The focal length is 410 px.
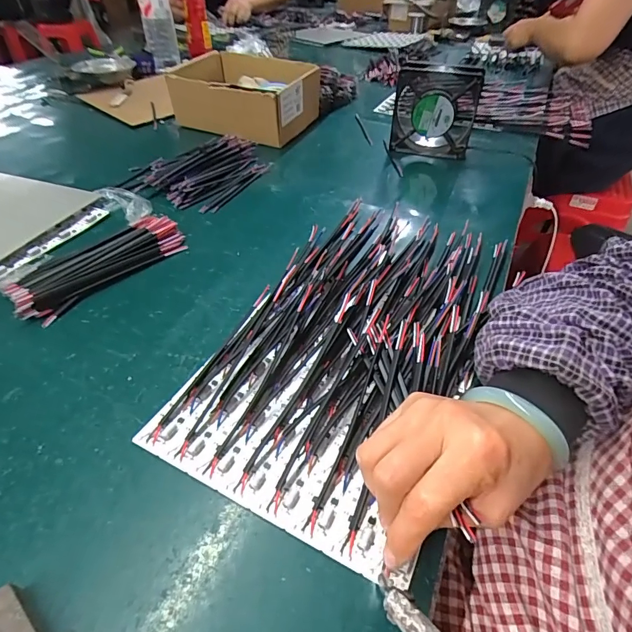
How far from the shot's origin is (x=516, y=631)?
0.252m

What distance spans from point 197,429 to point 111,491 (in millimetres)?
65

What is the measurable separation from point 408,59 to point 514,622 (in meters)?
1.238

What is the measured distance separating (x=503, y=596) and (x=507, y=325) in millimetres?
179

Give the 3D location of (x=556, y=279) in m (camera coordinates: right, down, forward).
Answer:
(0.205, -0.031, 0.345)

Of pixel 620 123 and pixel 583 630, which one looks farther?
pixel 620 123

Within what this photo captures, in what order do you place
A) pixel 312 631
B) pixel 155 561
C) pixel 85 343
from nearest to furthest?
pixel 312 631, pixel 155 561, pixel 85 343

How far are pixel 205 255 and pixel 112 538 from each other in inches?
11.84

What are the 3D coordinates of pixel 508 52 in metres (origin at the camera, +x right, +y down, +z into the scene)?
(0.532, -0.729, 1.122)

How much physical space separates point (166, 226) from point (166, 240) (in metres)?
0.019

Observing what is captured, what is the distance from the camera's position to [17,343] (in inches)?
14.27

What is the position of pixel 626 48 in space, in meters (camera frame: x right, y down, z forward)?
(0.692, -0.596, 0.904)

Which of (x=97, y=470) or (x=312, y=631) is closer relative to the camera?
(x=312, y=631)

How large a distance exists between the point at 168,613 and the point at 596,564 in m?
0.250

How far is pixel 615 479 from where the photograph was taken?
0.845ft

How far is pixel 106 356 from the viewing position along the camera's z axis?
0.354 m

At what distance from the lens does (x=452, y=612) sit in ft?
0.895

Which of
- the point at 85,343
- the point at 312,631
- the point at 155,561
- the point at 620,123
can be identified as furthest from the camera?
the point at 620,123

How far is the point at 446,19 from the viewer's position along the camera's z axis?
1.477 meters

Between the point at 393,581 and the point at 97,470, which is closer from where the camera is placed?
the point at 393,581

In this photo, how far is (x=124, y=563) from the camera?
23.6 cm

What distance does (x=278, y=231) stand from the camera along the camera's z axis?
0.503 m

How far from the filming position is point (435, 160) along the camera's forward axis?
2.158ft
